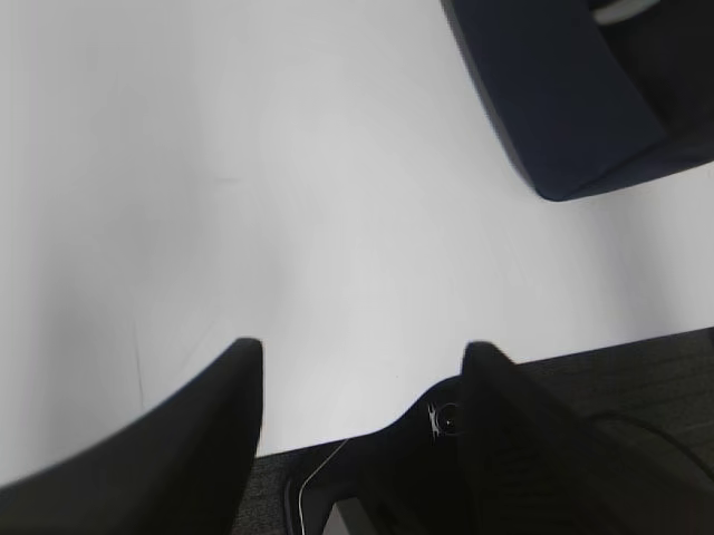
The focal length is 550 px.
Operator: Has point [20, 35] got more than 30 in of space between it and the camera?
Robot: No
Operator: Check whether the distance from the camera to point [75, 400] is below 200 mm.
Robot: No
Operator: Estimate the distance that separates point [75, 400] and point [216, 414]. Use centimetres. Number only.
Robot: 31.1
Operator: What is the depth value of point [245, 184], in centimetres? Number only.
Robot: 38.4
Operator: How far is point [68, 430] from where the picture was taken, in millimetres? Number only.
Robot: 345
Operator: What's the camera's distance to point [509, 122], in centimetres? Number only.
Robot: 41.0
